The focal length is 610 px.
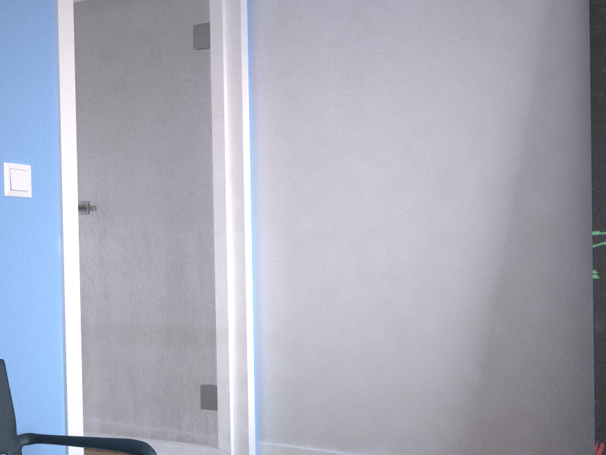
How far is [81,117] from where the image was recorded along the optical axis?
2.76 meters

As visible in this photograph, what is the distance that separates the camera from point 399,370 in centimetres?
232

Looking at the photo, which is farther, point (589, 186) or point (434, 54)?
point (434, 54)

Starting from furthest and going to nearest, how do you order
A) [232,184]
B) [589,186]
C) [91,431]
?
[91,431]
[232,184]
[589,186]

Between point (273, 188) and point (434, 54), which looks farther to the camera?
point (273, 188)

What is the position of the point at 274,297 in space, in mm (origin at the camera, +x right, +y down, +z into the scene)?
(-120, 291, 2542)

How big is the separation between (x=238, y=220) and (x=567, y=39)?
1373 mm

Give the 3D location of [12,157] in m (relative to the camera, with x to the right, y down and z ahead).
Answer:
(-0.70, -0.17, 1.48)

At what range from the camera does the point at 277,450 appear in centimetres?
252

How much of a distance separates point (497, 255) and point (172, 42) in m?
1.58

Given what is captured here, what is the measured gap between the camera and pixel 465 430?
2.22 m

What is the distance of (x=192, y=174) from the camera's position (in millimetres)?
2570

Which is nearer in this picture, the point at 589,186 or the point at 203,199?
the point at 589,186

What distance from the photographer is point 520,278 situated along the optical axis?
215 centimetres

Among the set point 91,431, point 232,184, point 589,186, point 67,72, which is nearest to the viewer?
point 67,72

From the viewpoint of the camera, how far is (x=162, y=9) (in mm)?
2627

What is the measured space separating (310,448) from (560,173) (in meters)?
1.43

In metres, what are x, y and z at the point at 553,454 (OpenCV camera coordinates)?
(0.87, 0.79, 2.10)

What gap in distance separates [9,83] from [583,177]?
177cm

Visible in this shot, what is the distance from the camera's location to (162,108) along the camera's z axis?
2.62 m

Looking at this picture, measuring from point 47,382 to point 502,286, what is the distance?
1514 mm

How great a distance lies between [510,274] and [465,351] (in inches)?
12.7

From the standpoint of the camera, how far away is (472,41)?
2.23 m
